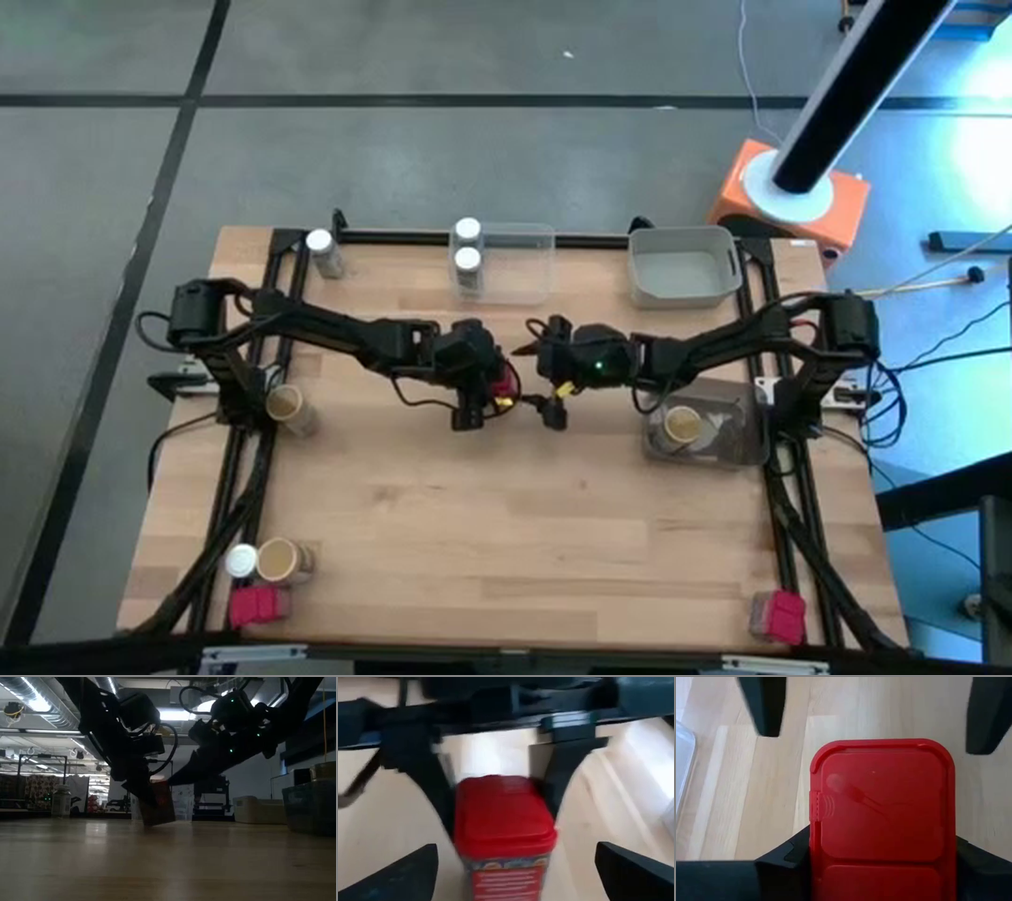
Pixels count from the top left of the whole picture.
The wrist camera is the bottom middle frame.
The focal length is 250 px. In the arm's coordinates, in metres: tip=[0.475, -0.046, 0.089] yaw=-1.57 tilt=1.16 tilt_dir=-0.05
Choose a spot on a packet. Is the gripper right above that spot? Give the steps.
Packet: pixel (503, 858)
Going straight down, the gripper lands at: (509, 880)
Offset right in the image: about -0.004 m
Offset up in the image: about 0.003 m
Image right, in the arm's axes = (cos(yaw), sin(yaw)) = (cos(-1.57), sin(-1.57)) = (0.001, -1.000)
Image up, in the arm's axes = (-sin(yaw), cos(yaw)) = (1.000, 0.001)
Move = offset right * image right + offset up * image up = -0.004 * (0.001, -1.000) + 0.003 * (1.000, 0.001) = (0.003, 0.004) m
New position = tip + move = (0.475, -0.046) + (0.003, 0.004) = (0.478, -0.042) m
Length of the move = sqrt(0.003^2 + 0.004^2) = 0.005 m
Lined up (within 0.02 m)? 0.005 < 0.02, so yes
